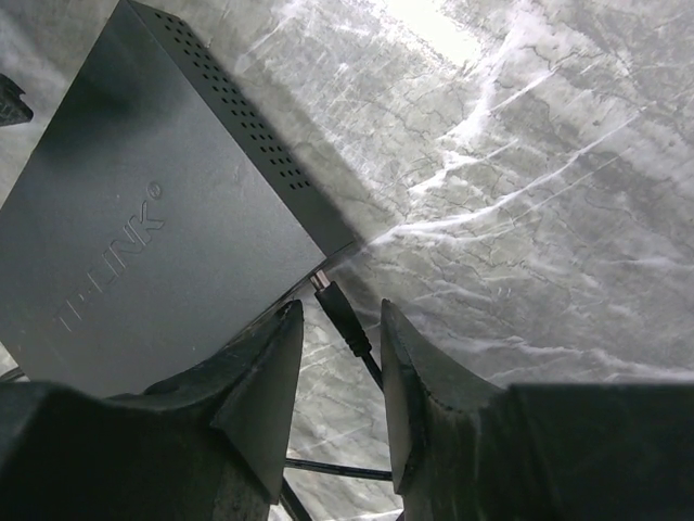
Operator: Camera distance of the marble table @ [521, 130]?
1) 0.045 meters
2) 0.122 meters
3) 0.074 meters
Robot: 2) 0.122 meters
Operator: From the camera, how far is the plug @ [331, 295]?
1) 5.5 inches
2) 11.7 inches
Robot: 1) 5.5 inches
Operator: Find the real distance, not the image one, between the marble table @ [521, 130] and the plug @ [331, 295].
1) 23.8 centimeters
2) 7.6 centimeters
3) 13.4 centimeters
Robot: 2) 7.6 centimeters
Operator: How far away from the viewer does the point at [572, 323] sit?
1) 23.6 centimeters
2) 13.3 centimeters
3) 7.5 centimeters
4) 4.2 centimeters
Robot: 2) 13.3 centimeters
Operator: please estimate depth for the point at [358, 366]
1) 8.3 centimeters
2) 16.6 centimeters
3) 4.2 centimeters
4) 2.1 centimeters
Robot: 2) 16.6 centimeters
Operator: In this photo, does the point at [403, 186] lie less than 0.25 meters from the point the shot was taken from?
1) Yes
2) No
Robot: 1) Yes
